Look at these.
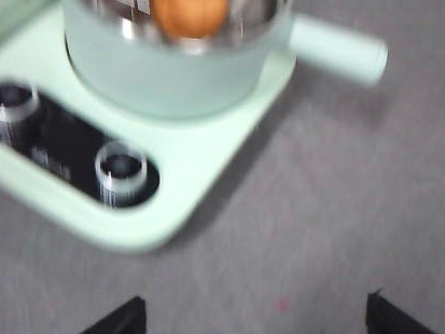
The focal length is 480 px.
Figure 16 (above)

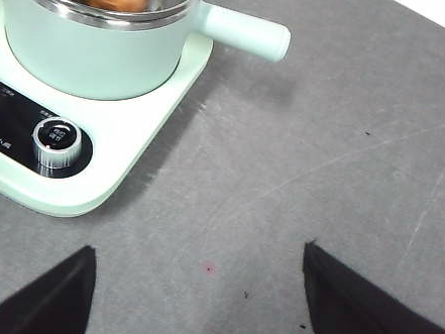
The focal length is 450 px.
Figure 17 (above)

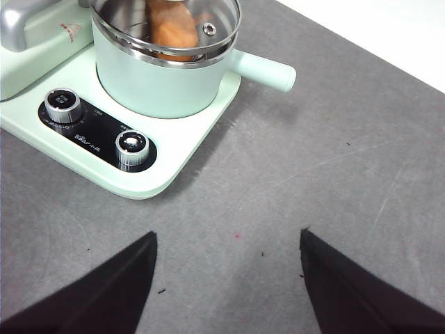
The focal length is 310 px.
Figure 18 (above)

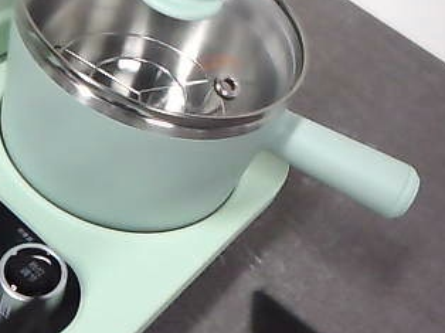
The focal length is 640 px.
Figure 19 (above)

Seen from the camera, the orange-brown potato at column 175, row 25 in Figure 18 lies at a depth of 339 millimeters.
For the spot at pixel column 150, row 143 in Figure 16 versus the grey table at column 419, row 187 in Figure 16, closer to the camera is the spot at pixel column 150, row 143 in Figure 16.
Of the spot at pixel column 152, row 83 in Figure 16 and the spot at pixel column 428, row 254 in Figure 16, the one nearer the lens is the spot at pixel column 152, row 83 in Figure 16.
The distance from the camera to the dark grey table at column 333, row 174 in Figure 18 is 476 millimeters.
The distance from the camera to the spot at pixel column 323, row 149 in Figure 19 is 355 millimeters.
